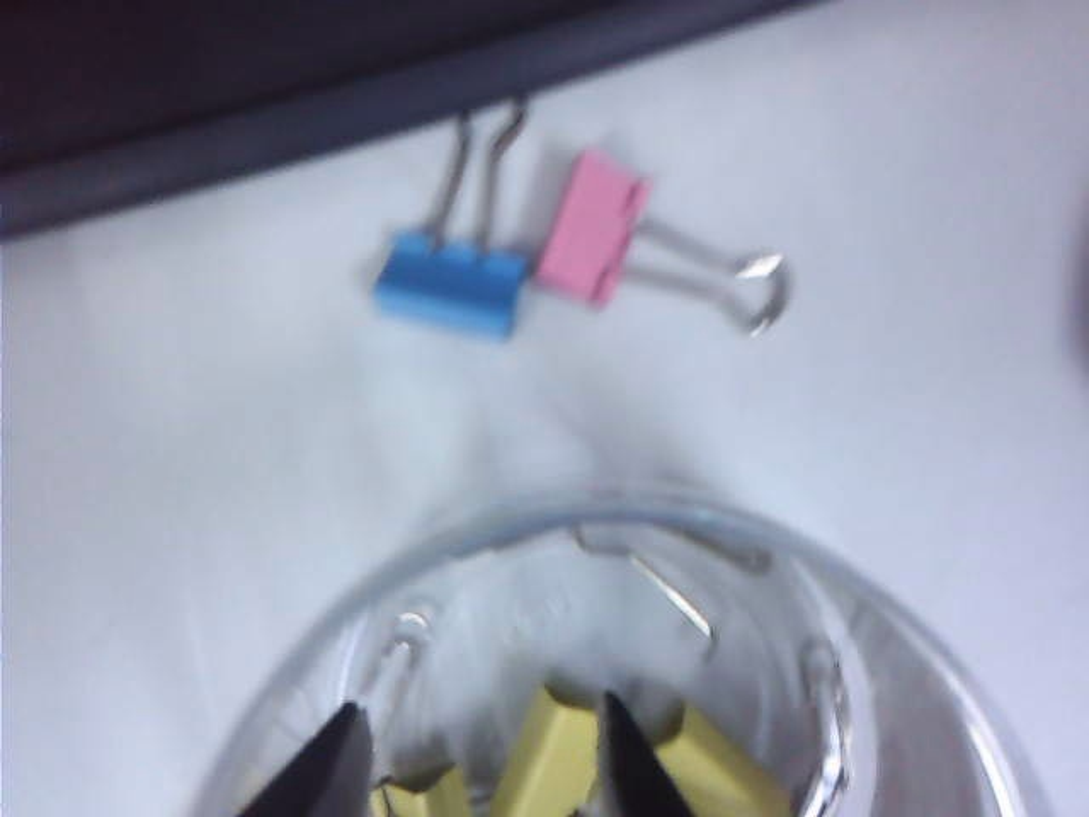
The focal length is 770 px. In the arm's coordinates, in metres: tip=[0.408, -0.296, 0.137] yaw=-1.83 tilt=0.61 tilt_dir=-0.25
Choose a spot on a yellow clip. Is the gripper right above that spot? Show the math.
Yellow clip: at (555, 766)
Spot straight below the gripper: (509, 641)
Gap right in the picture ≈ 0.010 m
Gap up in the picture ≈ -0.021 m
Picture right, in the arm's axes = (cos(yaw), sin(yaw)) = (cos(-1.83), sin(-1.83)) = (-0.256, -0.967)
Picture up, in the arm's axes = (-sin(yaw), cos(yaw)) = (0.967, -0.256)
Move = gap right * picture right + gap up * picture up = 0.010 * (-0.256, -0.967) + (-0.021) * (0.967, -0.256) = (-0.023, -0.004) m
Goal = tip + move = (0.408, -0.296) + (-0.023, -0.004) = (0.385, -0.300) m
Distance to move = sqrt((-0.023)^2 + (-0.004)^2) = 0.023 m
Lined up (within 0.02 m)? 0.023 >= 0.02, so no
